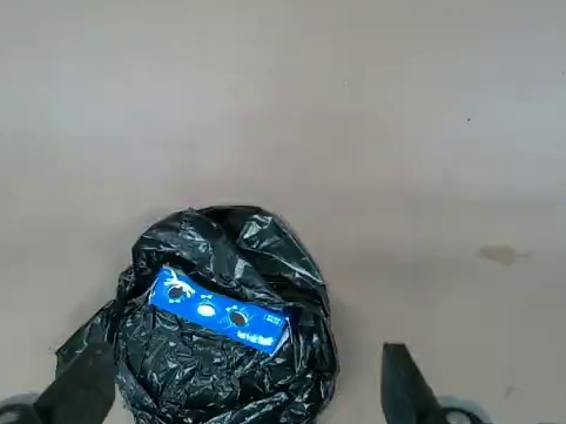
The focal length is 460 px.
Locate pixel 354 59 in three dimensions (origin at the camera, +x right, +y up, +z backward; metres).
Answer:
(0.094, 0.203, -0.602)

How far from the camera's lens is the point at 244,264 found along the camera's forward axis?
0.533m

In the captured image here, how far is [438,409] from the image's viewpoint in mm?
102

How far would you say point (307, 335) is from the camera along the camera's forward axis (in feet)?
2.040

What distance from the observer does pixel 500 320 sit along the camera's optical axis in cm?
65.2

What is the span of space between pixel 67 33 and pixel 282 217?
380 mm

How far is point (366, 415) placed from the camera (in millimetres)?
672

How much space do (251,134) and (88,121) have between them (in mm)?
223

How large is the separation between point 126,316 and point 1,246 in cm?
20.4

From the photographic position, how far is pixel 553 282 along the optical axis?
645 mm

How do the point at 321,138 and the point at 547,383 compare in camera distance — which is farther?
the point at 547,383

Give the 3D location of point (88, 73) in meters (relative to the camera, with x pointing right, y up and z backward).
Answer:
(-0.262, 0.187, -0.602)

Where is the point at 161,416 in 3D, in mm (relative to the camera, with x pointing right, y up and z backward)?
(-175, -294, -655)

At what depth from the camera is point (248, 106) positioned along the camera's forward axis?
609 mm

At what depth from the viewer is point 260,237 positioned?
59.5 centimetres

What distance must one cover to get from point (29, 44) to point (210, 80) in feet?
0.815

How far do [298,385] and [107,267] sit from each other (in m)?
0.315

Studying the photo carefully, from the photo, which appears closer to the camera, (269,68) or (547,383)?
(269,68)

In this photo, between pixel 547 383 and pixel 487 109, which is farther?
pixel 547 383

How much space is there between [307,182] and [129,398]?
40.2 cm

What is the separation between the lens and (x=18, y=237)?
634 millimetres
